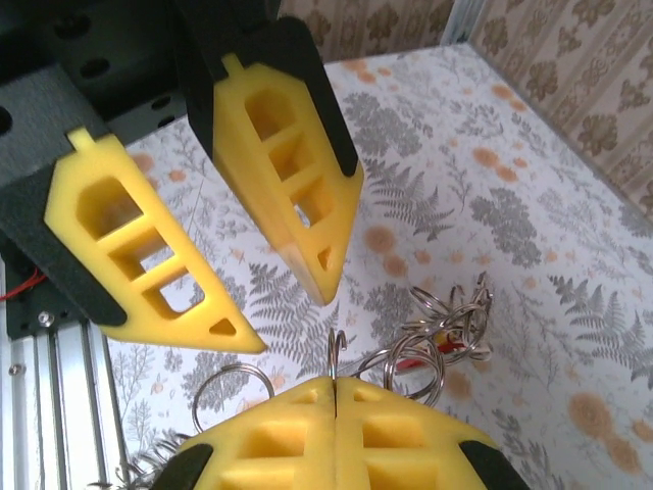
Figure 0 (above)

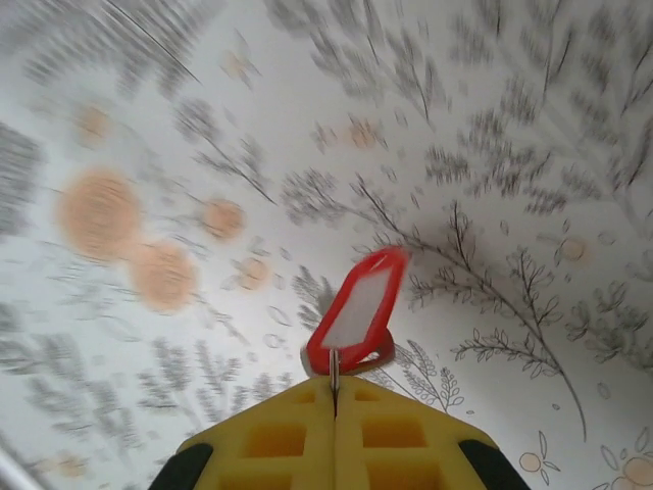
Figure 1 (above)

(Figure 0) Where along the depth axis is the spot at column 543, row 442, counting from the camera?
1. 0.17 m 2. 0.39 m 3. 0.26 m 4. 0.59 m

2

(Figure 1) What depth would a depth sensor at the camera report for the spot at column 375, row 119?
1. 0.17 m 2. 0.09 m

1

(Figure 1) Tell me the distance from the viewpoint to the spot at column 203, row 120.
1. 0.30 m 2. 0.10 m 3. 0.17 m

3

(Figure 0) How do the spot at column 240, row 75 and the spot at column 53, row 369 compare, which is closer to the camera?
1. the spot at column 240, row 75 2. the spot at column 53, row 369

1

